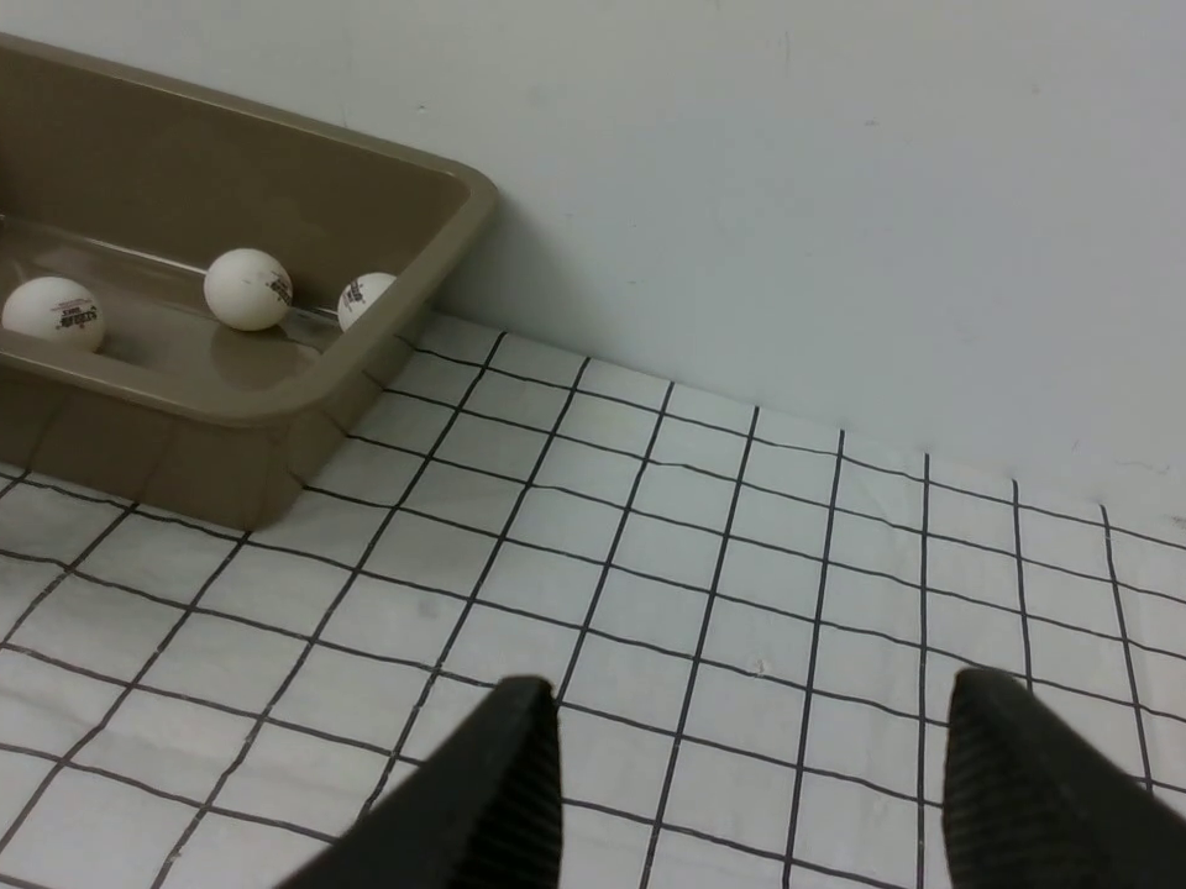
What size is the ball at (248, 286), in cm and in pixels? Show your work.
Physical size ≈ 3.9 cm
Edges: (248, 248), (248, 330)
Size in pixels = 330 - 248 = 82 px
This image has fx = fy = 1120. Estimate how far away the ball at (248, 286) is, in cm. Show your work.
Distance = focal length · physical size / size in pixels = 1120 · 3.9 / 82 = 53.3 cm
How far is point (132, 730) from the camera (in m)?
0.380
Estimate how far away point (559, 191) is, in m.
0.555
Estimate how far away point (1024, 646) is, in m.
0.506
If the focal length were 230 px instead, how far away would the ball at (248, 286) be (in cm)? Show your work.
Distance = focal length · physical size / size in pixels = 230 · 3.9 / 82 = 10.9 cm
